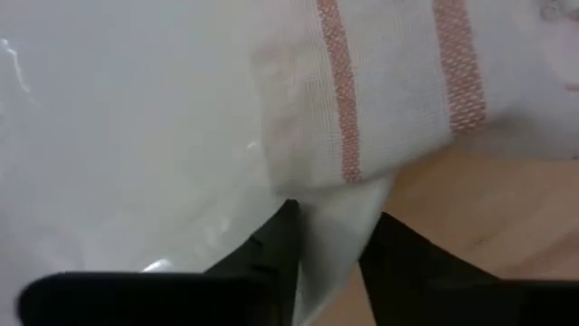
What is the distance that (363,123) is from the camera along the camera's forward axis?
0.089 metres

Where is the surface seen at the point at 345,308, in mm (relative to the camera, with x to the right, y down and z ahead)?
(23, 62, 126)

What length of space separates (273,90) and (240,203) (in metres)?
0.050

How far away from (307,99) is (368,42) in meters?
0.027

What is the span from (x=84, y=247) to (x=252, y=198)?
88 millimetres

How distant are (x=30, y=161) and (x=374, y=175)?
0.530 feet

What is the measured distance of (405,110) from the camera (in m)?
0.084

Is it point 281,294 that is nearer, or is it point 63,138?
point 281,294

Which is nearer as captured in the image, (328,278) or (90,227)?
(328,278)

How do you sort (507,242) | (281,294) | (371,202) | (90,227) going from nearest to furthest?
(281,294) < (371,202) < (507,242) < (90,227)

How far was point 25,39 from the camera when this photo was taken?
143mm

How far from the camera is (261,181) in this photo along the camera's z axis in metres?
0.123

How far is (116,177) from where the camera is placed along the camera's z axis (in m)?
0.137

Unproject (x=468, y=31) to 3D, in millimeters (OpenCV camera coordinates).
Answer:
(47, -36, 78)

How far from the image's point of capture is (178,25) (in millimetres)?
135

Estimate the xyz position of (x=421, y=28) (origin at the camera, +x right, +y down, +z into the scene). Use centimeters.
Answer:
(3.6, -3.8, 8.1)

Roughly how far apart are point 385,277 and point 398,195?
0.182 ft

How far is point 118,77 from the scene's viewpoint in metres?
0.139

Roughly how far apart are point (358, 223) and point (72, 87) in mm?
148

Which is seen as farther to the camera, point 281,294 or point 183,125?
point 183,125

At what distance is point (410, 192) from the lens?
12.1 centimetres

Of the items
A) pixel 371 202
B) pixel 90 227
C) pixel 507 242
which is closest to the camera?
pixel 371 202

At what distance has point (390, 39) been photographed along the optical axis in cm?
8.5
